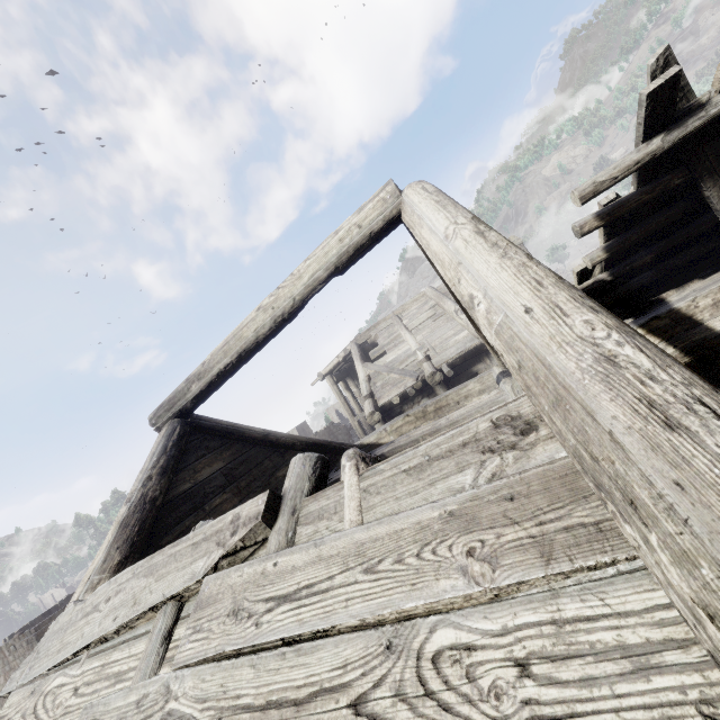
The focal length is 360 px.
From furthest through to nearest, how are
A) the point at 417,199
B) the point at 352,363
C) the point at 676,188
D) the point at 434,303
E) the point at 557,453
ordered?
the point at 352,363 > the point at 434,303 > the point at 676,188 > the point at 417,199 > the point at 557,453

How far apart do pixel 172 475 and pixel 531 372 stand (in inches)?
195

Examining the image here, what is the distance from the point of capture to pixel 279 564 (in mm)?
1874

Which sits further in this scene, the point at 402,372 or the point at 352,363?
the point at 352,363

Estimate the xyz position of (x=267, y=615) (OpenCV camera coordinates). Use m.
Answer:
(-0.42, 1.17, 1.65)

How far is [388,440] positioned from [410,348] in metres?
6.10

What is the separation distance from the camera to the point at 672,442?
0.95m

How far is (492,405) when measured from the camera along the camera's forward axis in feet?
20.0

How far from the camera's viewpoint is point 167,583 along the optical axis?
2.31 m

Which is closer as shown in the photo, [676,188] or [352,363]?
[676,188]

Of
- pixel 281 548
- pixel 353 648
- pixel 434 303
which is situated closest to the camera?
pixel 353 648

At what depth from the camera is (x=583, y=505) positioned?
4.36 ft

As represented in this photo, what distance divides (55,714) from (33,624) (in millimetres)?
43288

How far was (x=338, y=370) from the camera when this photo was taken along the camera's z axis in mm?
21125

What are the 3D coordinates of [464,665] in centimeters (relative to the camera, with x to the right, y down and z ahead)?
(33, 96, 113)

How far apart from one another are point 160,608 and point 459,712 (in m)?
2.07

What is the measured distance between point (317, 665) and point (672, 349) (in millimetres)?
6257

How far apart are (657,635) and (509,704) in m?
0.45

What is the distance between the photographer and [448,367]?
1220cm

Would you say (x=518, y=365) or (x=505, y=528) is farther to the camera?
(x=518, y=365)

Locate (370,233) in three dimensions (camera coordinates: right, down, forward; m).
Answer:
(0.12, -1.42, 4.05)

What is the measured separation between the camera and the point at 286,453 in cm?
729

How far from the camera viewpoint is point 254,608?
172 centimetres
